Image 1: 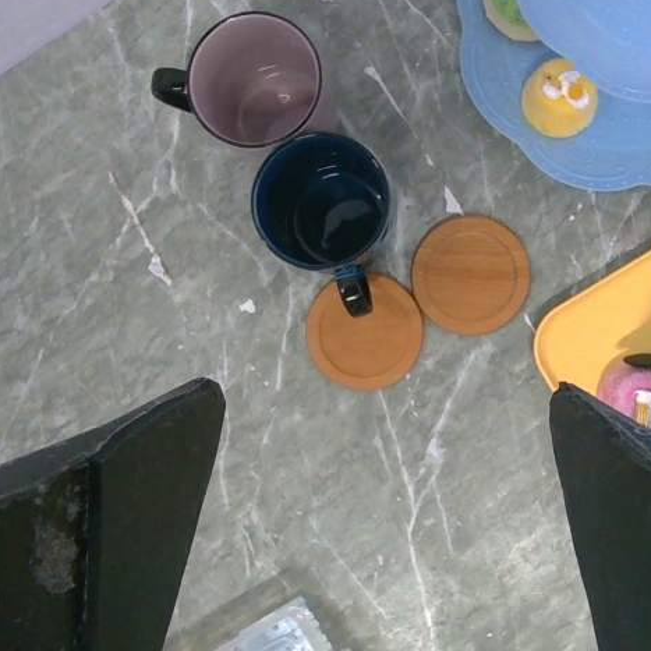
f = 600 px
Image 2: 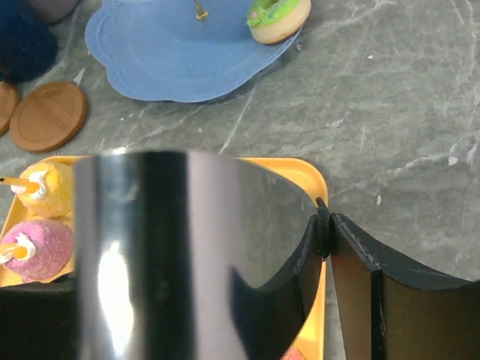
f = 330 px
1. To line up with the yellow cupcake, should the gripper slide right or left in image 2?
left
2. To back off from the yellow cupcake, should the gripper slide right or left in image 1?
left
